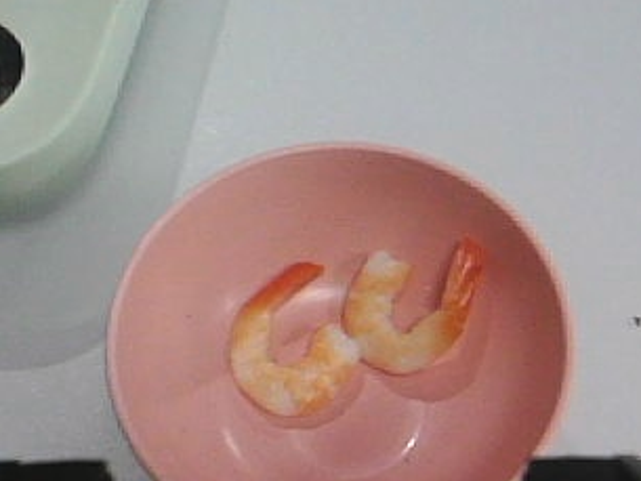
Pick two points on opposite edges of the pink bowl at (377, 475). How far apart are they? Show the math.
Real size ≈ 13.3 cm
Edge pixels: (108, 352), (570, 352)
Apparent size = 570 - 108 = 462 px
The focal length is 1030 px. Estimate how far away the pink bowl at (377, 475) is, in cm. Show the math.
Distance from the camera = focal length × real size / apparent size = 1030 × 13.3 / 462 = 29.7 cm
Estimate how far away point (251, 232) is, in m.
0.342
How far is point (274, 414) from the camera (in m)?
0.337
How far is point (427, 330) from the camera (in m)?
0.340
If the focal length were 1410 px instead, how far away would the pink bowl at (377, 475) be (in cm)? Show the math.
Distance from the camera = focal length × real size / apparent size = 1410 × 13.3 / 462 = 40.6 cm
